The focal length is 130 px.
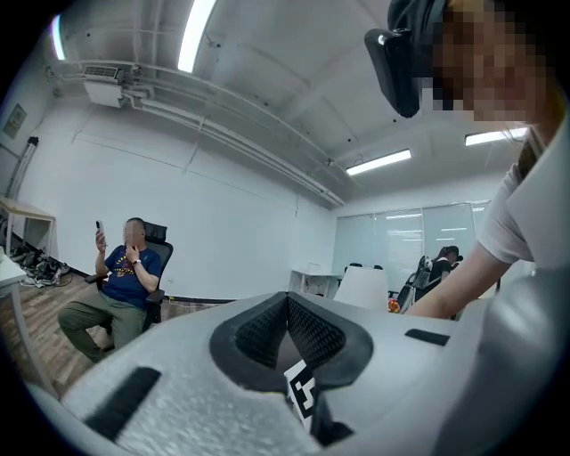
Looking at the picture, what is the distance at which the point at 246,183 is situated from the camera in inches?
96.89

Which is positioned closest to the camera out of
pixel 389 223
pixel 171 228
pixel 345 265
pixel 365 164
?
pixel 171 228

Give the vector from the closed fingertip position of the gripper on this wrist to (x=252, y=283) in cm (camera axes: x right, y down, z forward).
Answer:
(-60.6, 101.1, 230.6)

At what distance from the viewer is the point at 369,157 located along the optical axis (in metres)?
2.661

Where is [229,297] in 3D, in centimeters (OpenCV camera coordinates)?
(-97.3, 125.1, 214.2)

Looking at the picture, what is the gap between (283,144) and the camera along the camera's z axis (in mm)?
2786

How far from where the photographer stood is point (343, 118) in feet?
6.723

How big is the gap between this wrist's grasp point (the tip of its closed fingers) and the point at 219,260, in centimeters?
231.9

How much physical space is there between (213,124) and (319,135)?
2.193 m

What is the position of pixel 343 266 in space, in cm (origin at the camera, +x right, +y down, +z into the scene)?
(152.3, 99.1, 319.1)

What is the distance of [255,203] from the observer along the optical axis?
2.549 metres

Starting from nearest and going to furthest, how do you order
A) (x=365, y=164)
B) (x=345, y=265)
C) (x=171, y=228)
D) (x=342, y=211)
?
1. (x=171, y=228)
2. (x=365, y=164)
3. (x=345, y=265)
4. (x=342, y=211)

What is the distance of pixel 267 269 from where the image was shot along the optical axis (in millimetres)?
2620

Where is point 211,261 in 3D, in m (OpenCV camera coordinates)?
(-1.192, 0.550, 2.020)

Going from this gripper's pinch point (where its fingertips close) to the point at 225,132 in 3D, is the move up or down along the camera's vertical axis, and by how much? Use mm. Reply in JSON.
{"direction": "up", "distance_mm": 1510}

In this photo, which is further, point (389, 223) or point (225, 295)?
point (389, 223)

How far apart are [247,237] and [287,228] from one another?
37.24 inches

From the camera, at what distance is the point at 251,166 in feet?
8.373

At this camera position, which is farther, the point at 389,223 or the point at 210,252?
the point at 389,223

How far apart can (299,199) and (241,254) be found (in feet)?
6.186

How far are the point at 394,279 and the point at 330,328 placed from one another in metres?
3.219

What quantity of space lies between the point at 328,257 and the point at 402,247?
1.821 meters

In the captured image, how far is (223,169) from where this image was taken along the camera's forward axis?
86.75 inches

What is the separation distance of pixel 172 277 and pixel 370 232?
13.055ft

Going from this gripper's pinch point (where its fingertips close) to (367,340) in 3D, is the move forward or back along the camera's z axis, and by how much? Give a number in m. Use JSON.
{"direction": "back", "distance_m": 0.062}

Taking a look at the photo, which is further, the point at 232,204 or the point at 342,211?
the point at 342,211

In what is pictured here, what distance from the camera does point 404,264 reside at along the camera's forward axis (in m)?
2.083
